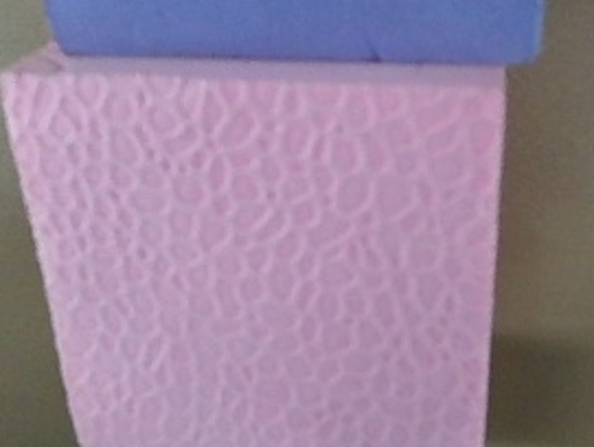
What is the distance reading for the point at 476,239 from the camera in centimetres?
10.5

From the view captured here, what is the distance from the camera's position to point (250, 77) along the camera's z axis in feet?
0.33

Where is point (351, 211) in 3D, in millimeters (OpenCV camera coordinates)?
(7, -2, 107)

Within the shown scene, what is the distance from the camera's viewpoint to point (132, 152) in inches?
4.28

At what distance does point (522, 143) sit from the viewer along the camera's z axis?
0.533 ft

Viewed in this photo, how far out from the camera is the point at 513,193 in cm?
16.9

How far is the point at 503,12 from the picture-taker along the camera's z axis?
9.6 cm

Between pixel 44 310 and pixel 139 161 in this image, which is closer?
pixel 139 161

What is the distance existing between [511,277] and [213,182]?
92 millimetres

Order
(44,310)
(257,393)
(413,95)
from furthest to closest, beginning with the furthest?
(44,310), (257,393), (413,95)

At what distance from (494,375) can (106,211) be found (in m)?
0.11

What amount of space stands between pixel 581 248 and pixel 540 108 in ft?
0.11

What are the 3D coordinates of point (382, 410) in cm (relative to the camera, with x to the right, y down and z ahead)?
(1.2, 2.7, 12.2)

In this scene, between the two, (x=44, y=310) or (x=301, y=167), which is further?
(x=44, y=310)

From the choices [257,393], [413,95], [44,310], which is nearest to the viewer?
[413,95]

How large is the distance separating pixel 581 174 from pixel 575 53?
2.5cm

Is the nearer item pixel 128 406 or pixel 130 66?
pixel 130 66

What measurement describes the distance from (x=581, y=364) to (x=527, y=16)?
0.378 feet

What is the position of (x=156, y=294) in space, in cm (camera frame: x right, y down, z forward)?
(-1.9, 1.0, 11.9)

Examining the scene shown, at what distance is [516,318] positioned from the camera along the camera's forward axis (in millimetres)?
186

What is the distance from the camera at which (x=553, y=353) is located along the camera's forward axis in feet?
0.62

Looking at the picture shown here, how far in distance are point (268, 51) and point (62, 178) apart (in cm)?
3.2

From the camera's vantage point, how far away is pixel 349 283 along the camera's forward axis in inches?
4.42
